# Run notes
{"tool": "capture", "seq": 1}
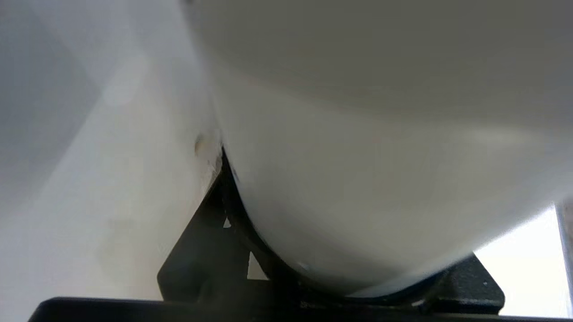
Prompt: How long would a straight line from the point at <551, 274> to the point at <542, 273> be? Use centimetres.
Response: Approximately 0.6 cm.

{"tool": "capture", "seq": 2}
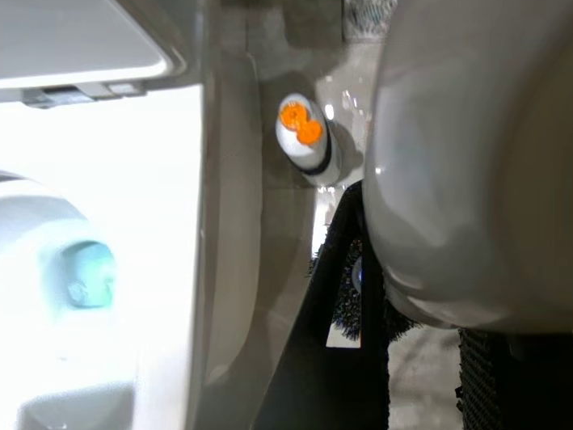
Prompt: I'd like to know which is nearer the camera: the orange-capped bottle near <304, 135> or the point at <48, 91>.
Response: The point at <48, 91>.

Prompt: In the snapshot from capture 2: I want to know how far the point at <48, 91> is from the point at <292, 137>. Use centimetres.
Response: Approximately 24.6 cm.

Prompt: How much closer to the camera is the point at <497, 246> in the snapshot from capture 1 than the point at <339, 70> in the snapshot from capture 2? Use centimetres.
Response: 62.8 cm.

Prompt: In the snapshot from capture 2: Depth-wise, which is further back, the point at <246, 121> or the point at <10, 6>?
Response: The point at <246, 121>.

